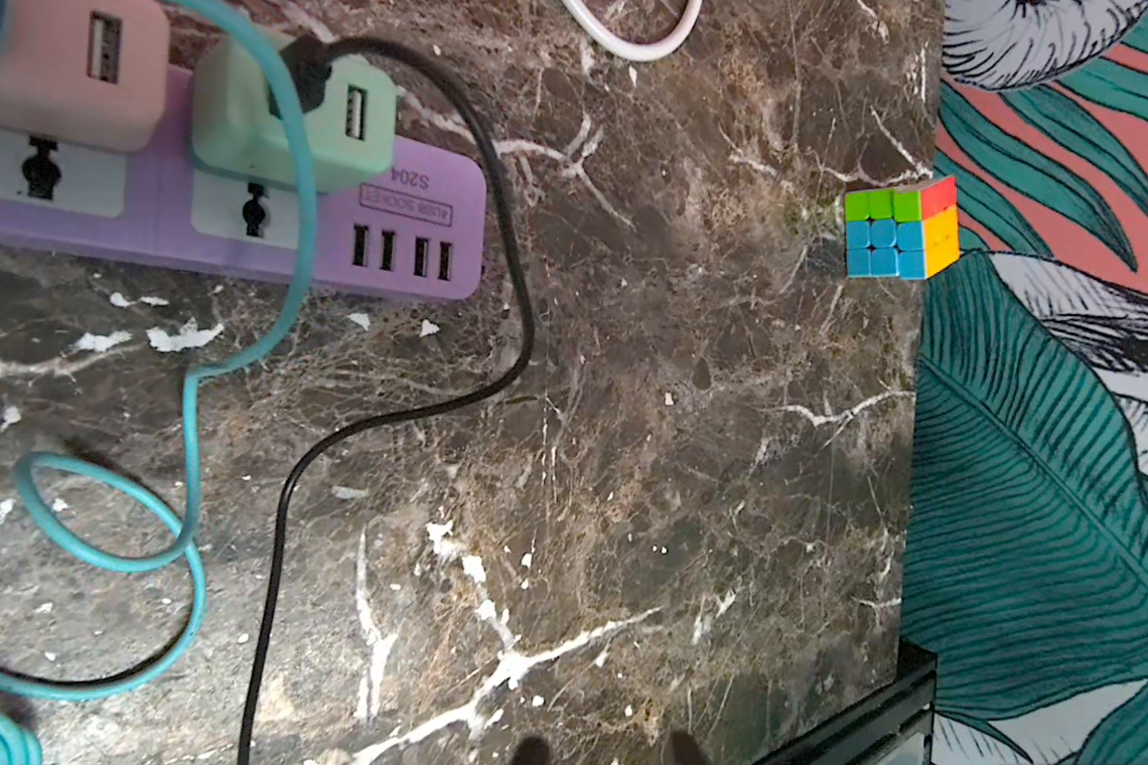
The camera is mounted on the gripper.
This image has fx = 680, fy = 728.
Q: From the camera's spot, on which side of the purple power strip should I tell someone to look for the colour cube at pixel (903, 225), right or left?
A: Right.
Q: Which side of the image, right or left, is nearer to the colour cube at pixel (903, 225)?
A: Right.
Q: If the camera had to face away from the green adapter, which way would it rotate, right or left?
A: Right.
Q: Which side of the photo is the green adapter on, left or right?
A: Left.
